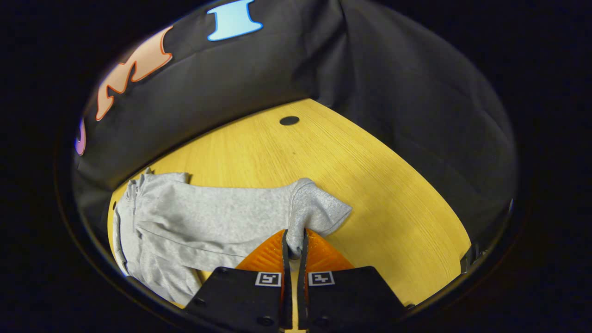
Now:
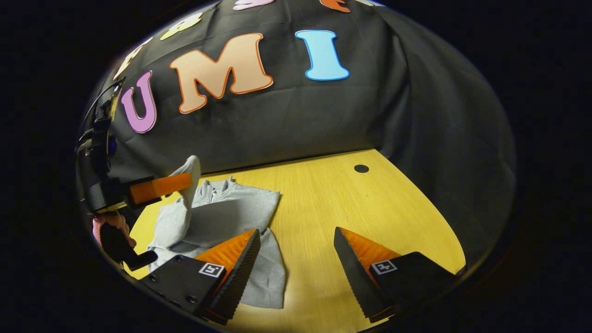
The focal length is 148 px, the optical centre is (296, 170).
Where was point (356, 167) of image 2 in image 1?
[282, 120]
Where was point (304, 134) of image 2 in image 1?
[212, 98]
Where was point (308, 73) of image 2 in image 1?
[211, 36]
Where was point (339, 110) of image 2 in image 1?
[250, 61]
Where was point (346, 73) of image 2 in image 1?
[258, 25]
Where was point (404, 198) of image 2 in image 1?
[351, 151]
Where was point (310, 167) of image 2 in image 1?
[225, 134]
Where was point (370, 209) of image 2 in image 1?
[296, 174]
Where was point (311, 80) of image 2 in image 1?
[214, 41]
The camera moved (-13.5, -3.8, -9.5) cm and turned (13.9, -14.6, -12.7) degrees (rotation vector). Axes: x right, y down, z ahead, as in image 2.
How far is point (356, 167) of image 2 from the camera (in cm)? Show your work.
Same point in image 1: (282, 120)
Lens distortion: too large to triangulate
Estimated depth ≈ 50.7 cm
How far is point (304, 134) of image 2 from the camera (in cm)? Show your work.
Same point in image 1: (212, 98)
Lens distortion: too large to triangulate
Estimated depth ≈ 54.7 cm
